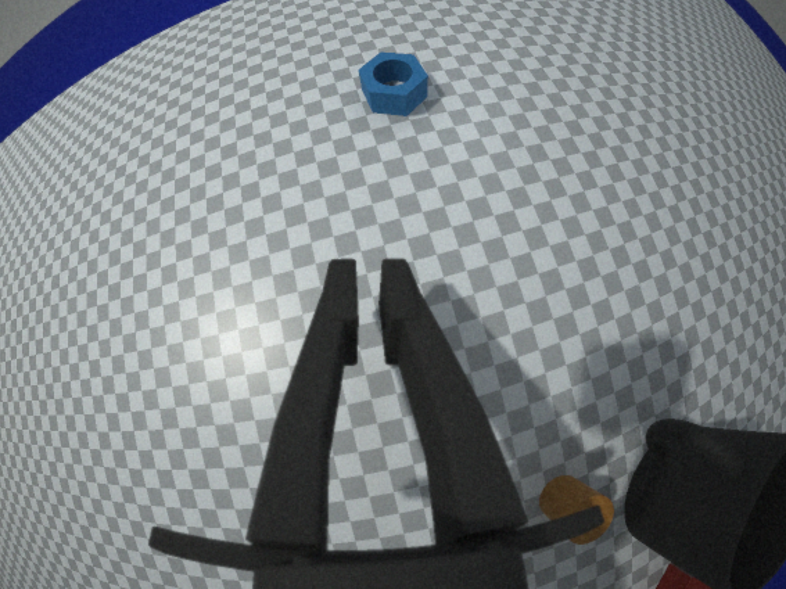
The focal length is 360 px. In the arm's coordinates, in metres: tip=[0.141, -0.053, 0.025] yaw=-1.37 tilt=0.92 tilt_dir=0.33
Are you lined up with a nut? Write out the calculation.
Nut: at (394, 72)
Going straight down, the gripper lands at: (374, 298)
Error right in the picture: about 0.021 m
Error up in the picture: about 0.148 m
Picture right, in the arm's axes = (cos(yaw), sin(yaw)) = (cos(-1.37), sin(-1.37)) = (0.199, -0.980)
Picture up, in the arm's axes = (-sin(yaw), cos(yaw)) = (0.980, 0.199)
Move = error right * picture right + error up * picture up = 0.021 * (0.199, -0.980) + 0.148 * (0.980, 0.199) = (0.149, 0.009) m
Goal = tip + move = (0.141, -0.053) + (0.149, 0.009) = (0.290, -0.044) m
Distance to move = sqrt(0.149^2 + 0.009^2) = 0.149 m
Lined up (within 0.02 m)? 0.149 >= 0.02, so no
